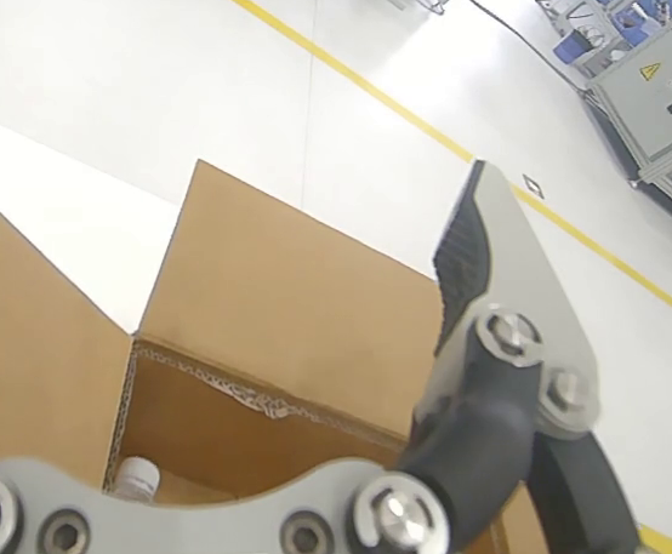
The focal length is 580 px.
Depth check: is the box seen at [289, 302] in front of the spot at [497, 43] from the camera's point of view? yes
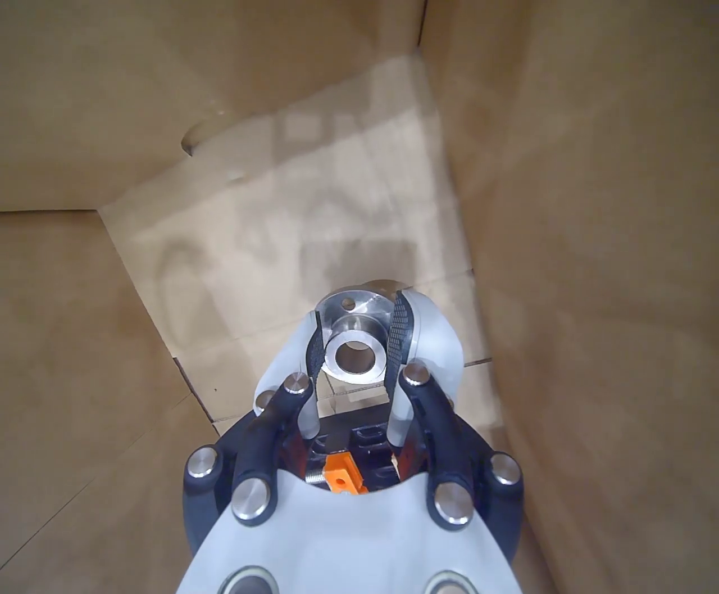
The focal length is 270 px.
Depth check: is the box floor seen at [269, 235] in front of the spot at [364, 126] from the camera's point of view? no
